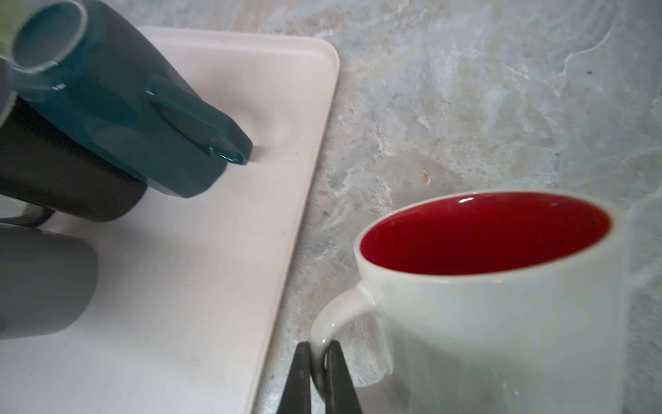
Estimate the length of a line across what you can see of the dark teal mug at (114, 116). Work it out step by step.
Real size ≈ 7.4 cm
Endpoints: (88, 148), (164, 57)
Size in the image = sqrt((164 - 88)^2 + (148 - 57)^2) = 119 px
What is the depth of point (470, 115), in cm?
20.9
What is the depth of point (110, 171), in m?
0.20
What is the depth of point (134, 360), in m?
0.19
